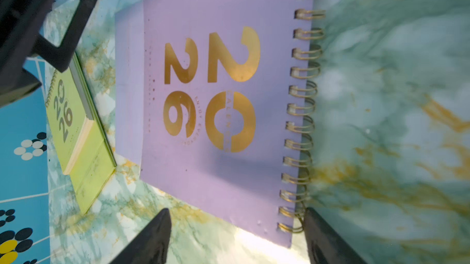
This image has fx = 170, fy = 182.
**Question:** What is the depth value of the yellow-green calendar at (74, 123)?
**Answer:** 25.9 cm

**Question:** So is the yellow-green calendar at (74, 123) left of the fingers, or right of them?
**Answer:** left

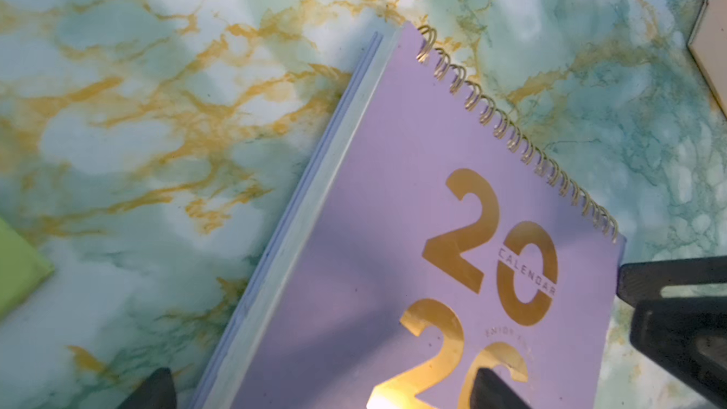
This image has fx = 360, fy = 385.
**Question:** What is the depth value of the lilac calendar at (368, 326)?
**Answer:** 11.0 cm

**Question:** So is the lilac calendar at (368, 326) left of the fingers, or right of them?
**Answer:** right

